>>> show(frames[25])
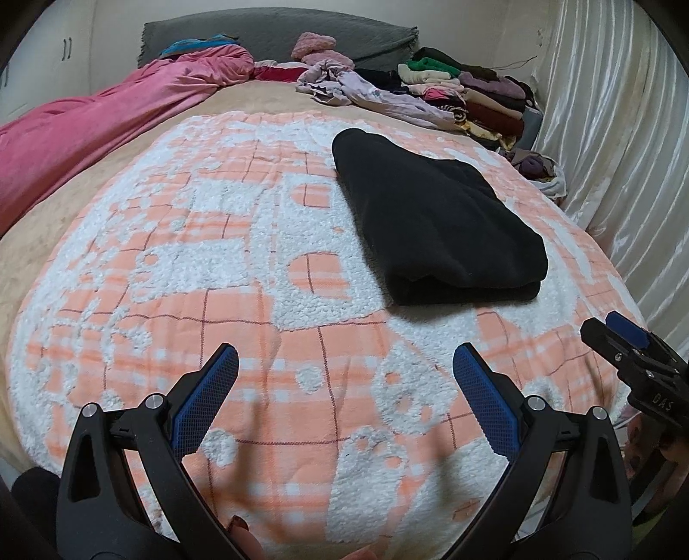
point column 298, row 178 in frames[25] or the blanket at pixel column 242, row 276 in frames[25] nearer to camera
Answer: the blanket at pixel column 242, row 276 in frames[25]
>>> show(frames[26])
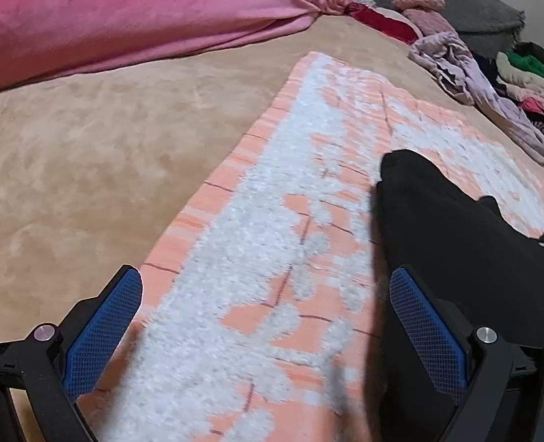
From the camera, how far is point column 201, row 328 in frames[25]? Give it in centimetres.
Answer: about 15.4 cm
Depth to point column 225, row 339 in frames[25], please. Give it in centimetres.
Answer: about 15.3 cm
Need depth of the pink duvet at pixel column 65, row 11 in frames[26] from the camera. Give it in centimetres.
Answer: about 22.5 cm
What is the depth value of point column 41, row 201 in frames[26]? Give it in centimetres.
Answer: about 16.0 cm
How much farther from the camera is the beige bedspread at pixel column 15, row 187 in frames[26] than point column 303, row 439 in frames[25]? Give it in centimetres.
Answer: 3.4 cm
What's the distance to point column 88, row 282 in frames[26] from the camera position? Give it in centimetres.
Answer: about 13.9 cm
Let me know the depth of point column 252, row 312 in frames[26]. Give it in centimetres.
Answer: about 15.7 cm
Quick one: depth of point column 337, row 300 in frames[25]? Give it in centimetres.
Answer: about 19.0 cm
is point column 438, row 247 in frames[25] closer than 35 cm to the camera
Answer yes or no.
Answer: yes
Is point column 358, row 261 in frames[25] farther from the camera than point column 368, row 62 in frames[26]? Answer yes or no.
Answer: no
